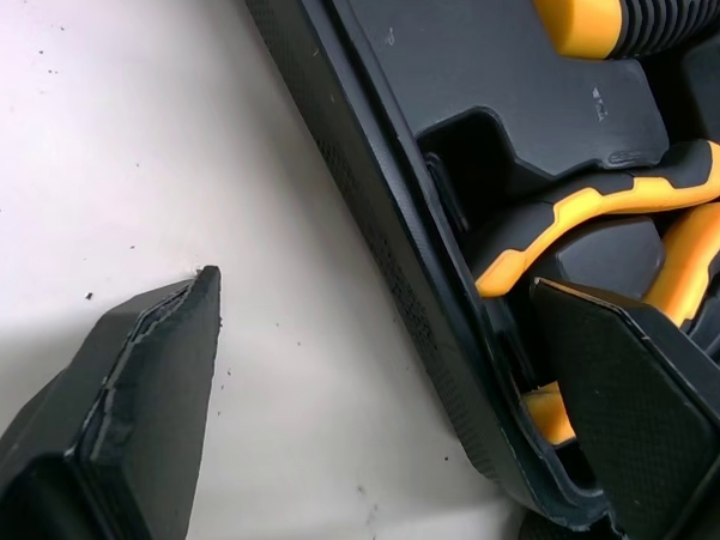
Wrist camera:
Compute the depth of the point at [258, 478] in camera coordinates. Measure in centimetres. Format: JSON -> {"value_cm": 10}
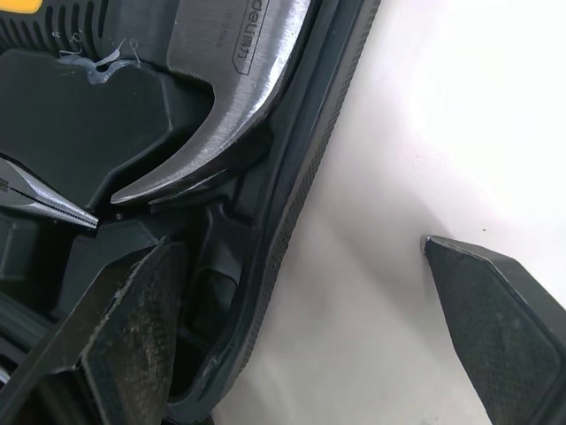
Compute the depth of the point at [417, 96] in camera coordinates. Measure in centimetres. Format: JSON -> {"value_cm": 10}
